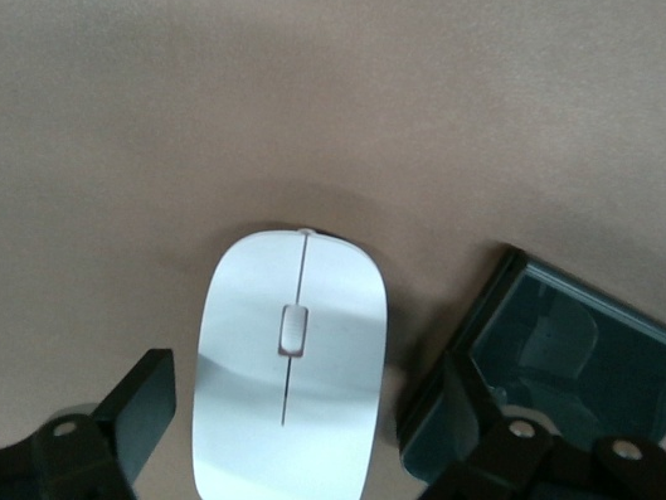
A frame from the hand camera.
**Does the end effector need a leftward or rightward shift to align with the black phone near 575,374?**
right

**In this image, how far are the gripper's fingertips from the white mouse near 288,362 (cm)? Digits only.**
3.0

